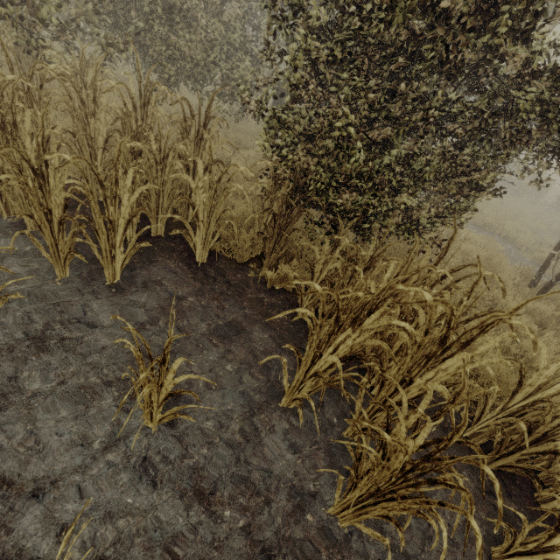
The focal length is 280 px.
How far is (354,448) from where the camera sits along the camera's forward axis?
272cm

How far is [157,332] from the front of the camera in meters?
2.99

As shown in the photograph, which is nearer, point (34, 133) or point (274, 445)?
point (274, 445)

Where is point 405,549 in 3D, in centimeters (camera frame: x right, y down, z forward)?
(100, 214, 222)

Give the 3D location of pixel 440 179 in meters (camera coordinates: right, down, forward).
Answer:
(2.27, -1.42, 3.96)

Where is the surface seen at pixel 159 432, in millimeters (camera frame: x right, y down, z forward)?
(-989, 1255, 2301)

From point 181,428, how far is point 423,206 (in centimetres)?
413

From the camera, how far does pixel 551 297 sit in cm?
655

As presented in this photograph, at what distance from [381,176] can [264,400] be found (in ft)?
11.3

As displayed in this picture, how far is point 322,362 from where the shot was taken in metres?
2.15

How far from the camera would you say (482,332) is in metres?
1.77

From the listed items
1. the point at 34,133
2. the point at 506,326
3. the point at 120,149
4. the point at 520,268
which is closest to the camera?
the point at 120,149

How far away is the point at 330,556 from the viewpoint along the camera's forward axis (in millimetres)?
2047

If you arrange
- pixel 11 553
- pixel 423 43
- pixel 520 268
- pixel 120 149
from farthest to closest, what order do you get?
pixel 520 268
pixel 423 43
pixel 120 149
pixel 11 553

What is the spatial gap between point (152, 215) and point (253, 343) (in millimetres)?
2296

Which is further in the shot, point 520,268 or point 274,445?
point 520,268

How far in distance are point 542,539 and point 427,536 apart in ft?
2.61

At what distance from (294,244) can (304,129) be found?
1616 millimetres

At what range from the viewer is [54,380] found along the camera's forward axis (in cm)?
235

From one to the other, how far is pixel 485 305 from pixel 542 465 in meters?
3.08

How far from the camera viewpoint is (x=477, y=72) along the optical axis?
10.1 feet

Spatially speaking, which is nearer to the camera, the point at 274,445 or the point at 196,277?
the point at 274,445

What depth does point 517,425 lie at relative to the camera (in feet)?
9.19
